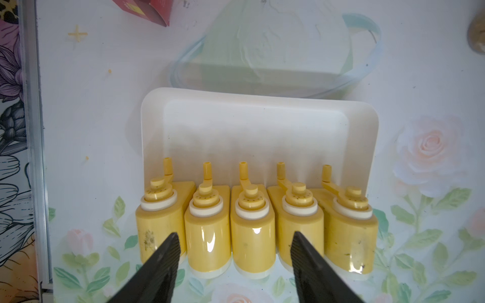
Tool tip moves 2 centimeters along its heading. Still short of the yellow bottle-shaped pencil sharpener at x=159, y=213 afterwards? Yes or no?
Yes

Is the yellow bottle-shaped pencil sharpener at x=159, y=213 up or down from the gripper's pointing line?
Down

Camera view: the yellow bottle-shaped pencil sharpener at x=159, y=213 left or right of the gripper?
left

